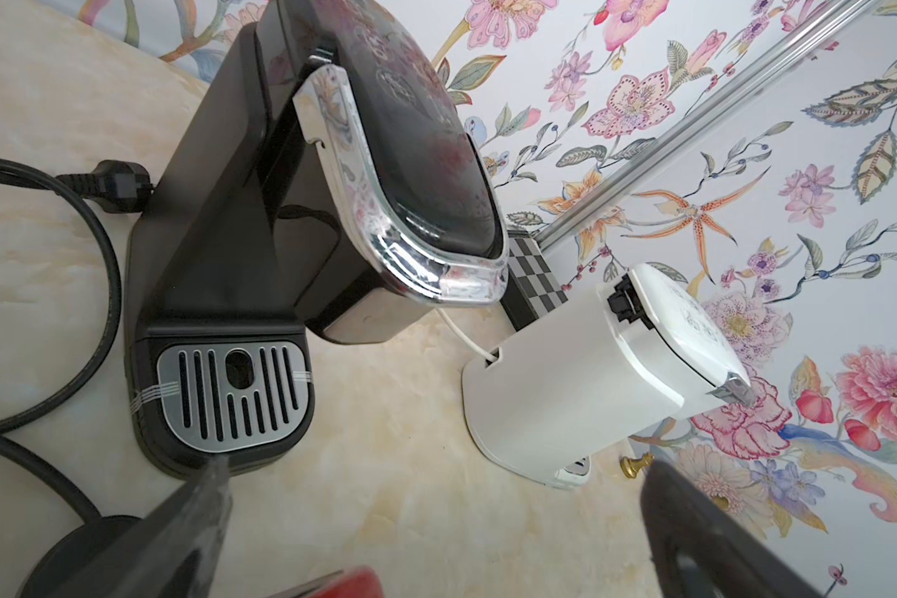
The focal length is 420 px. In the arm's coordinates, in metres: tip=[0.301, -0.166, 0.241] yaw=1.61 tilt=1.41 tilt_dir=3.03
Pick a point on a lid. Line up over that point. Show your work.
Lid: at (692, 334)
Spot straight below the gripper: below the image
Offset right in the image ≈ 0.286 m
Offset up in the image ≈ 0.191 m
Image right, in the arm's axes = (cos(yaw), sin(yaw)) = (cos(1.61), sin(1.61)) = (-0.039, 0.999)
Image up, in the arm's axes = (-sin(yaw), cos(yaw)) = (-0.999, -0.039)
Move = offset right · image right + offset up · image up = 0.286 · (-0.039, 0.999) + 0.191 · (-0.999, -0.039) = (-0.202, 0.278) m
Goal = tip + move = (0.301, -0.166) + (-0.202, 0.278) = (0.099, 0.112) m
Distance to move = √((-0.202)² + 0.278²) = 0.344 m
Lined up already (within 0.02 m)? 0.344 ≥ 0.02, so no
